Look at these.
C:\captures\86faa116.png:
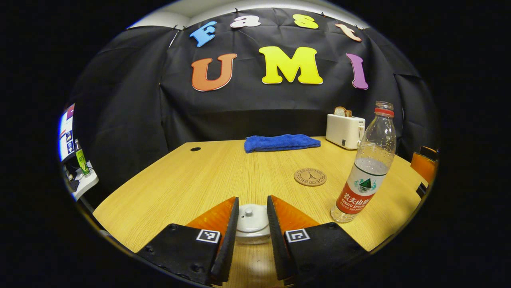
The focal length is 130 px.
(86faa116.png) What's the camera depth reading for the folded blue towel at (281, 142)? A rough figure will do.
I'd say 54 centimetres.

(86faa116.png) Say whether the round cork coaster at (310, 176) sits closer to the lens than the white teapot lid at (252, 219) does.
nope

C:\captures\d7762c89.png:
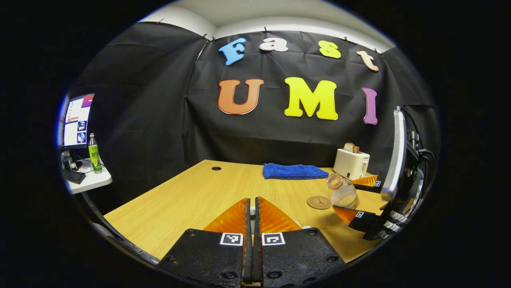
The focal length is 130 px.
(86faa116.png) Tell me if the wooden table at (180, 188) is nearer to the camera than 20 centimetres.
nope

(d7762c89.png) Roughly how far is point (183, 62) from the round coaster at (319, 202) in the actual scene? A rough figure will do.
It's about 129 centimetres.

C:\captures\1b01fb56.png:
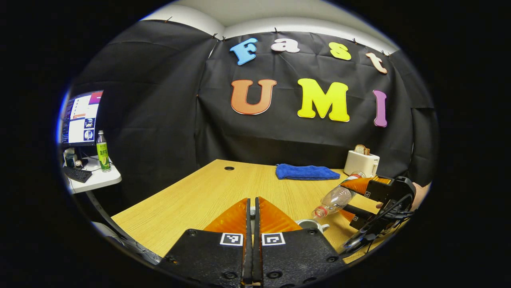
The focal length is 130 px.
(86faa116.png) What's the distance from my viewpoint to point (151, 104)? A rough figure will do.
Close to 60 centimetres.

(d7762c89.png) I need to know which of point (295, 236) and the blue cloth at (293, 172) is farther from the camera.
The blue cloth at (293, 172), by depth.

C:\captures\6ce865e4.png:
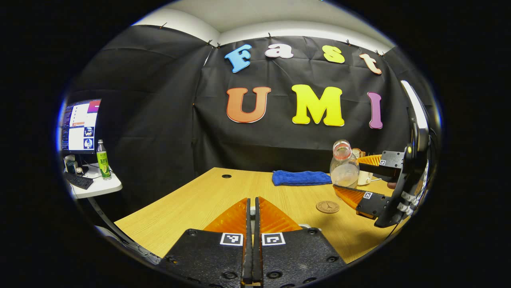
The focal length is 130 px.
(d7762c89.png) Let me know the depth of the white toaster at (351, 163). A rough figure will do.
Roughly 49 centimetres from the viewpoint.

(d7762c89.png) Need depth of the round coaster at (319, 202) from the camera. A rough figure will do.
34 centimetres, roughly.

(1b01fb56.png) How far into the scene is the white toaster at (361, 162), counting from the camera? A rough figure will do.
The camera is 47 centimetres from the white toaster at (361, 162).

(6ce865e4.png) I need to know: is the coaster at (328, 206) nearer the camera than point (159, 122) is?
yep

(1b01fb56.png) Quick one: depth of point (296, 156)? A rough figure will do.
That's 73 centimetres.

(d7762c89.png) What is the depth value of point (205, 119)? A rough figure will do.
The camera is 80 centimetres from point (205, 119).

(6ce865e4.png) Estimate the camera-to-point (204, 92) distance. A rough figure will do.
I'd say 86 centimetres.

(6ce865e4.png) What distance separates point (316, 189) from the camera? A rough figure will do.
Depth: 49 centimetres.

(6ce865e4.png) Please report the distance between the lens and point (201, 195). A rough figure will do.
I'd say 40 centimetres.

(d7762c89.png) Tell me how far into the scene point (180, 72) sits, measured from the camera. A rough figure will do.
Estimated at 69 centimetres.

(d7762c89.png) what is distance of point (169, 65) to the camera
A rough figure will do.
I'd say 59 centimetres.

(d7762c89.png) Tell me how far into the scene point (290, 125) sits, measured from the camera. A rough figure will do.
Maybe 72 centimetres.

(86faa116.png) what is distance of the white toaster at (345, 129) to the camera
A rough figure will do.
The white toaster at (345, 129) sits about 44 centimetres away.

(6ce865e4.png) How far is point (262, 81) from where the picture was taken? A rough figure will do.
It's about 81 centimetres away.

